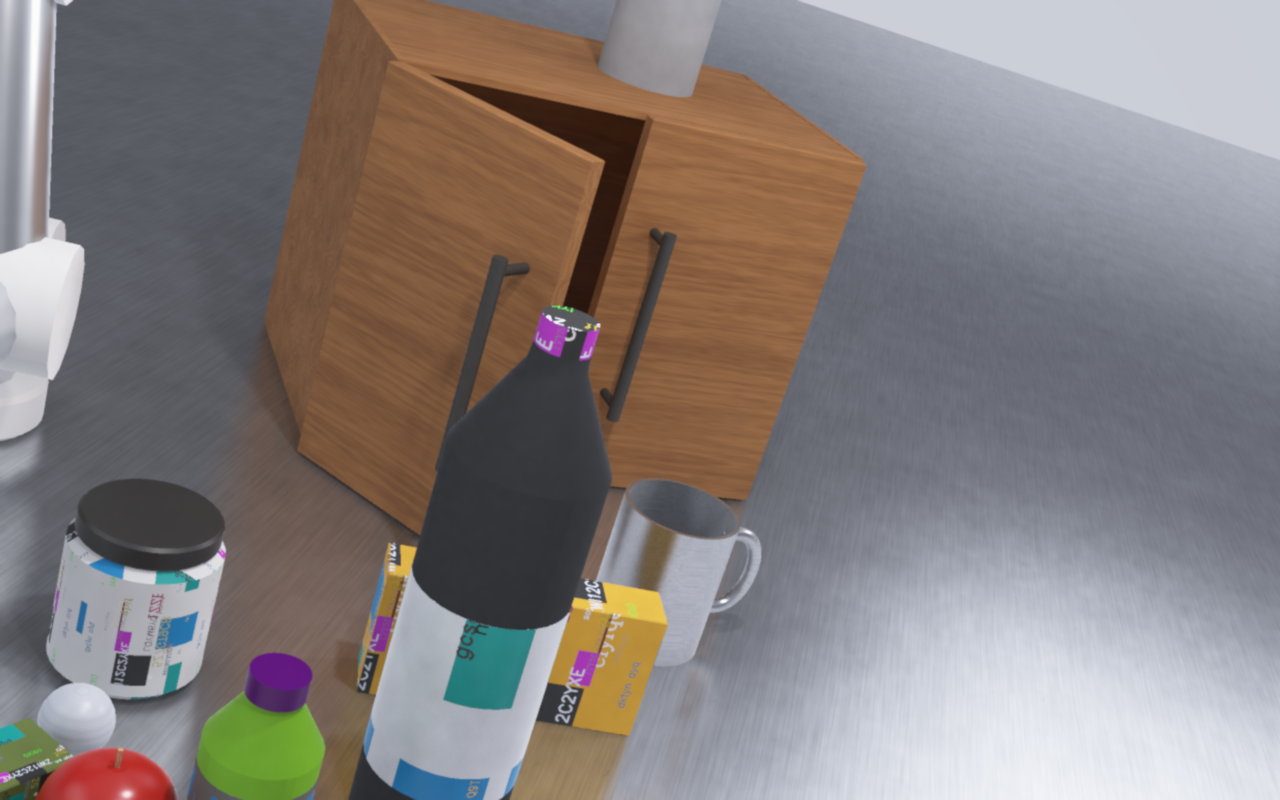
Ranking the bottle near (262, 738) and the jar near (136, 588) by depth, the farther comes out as the jar.
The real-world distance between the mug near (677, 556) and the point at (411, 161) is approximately thirty-four centimetres.
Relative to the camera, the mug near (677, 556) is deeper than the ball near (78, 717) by twenty-five centimetres.
